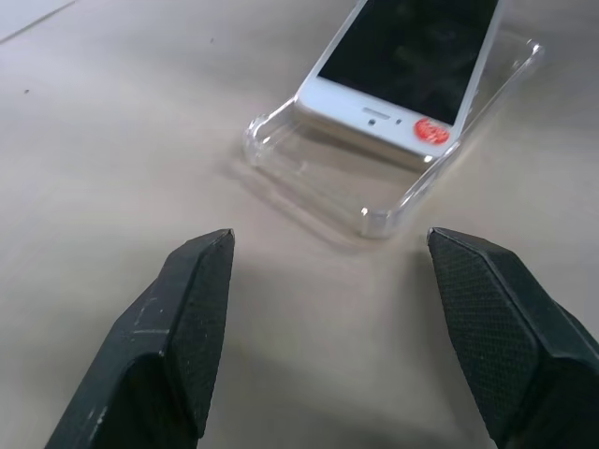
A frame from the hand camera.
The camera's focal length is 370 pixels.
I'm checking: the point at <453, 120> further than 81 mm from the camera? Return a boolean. True
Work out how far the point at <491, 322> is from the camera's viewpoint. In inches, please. 2.8 in.
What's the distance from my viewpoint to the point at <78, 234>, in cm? 11.1 cm.
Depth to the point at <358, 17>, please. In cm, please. 13.7 cm.
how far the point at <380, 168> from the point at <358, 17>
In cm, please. 6.2 cm.
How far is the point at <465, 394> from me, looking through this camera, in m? 0.078 m.
